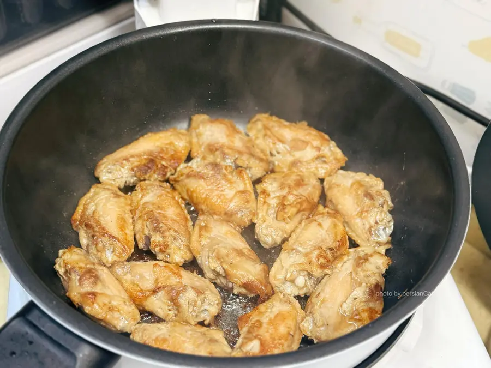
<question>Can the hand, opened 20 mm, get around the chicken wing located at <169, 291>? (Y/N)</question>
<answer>N</answer>
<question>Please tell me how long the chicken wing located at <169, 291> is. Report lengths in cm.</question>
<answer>~8.0 cm</answer>
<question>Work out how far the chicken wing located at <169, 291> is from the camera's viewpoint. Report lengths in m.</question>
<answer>~0.470 m</answer>
